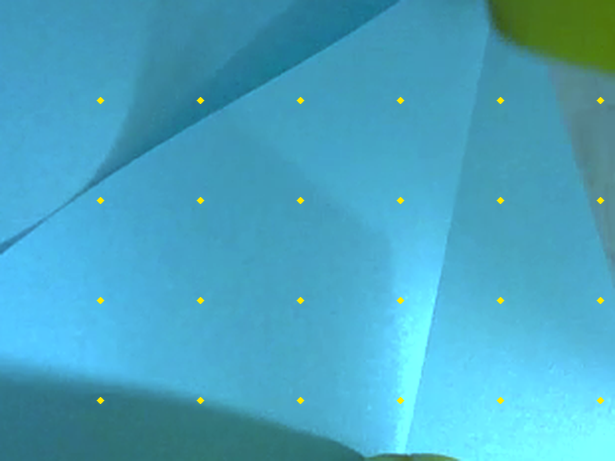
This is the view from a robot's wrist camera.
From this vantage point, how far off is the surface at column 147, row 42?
~74 mm.
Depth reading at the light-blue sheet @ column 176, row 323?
~78 mm.
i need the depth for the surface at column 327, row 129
~87 mm.
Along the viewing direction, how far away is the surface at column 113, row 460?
~75 mm.
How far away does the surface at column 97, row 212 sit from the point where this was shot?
~72 mm.
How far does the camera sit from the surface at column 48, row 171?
~70 mm.
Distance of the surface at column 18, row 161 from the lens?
~68 mm.
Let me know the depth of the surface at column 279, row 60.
~83 mm.
